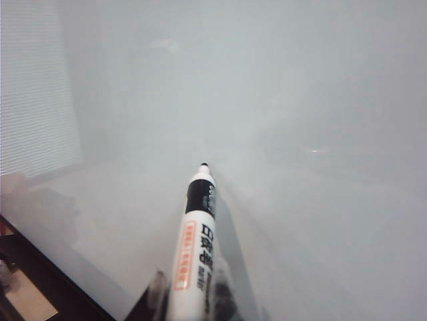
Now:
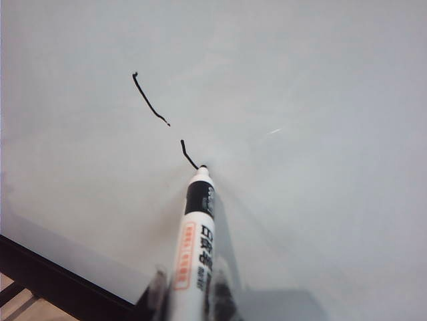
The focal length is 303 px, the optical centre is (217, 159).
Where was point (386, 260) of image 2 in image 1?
out of view
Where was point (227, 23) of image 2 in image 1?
[315, 144]
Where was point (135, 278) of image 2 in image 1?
out of view
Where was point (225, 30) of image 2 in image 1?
[313, 150]
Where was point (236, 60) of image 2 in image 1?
[321, 179]
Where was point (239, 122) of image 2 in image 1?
[319, 236]
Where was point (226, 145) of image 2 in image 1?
[302, 254]
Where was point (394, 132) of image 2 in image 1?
out of view
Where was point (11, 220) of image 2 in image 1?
[79, 266]
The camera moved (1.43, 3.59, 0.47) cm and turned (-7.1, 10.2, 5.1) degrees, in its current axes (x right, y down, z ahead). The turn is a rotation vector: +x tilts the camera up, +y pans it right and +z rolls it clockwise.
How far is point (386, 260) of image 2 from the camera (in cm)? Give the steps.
Match in image 1: out of view, so can't triangulate
Depth by eye ~ 15.5 cm
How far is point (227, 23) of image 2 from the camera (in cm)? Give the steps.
Match in image 1: (315, 144)
Lens distortion: small
Corrected for the turn = (315, 144) rotated by (7.1, -10.2, -5.1) degrees = (256, 101)
Disparity in y = 101 - 23 = 78 px
Pixels from centre = 101 - 159 = -58 px
Depth = (focal length * move down - pixels from centre * move ahead) / disparity = (303 * 3.59 - (-58) * 0.47) / 78 = (1087.77 - (-27.26)) / 78 = 1115.03 / 78 = 14.3 cm
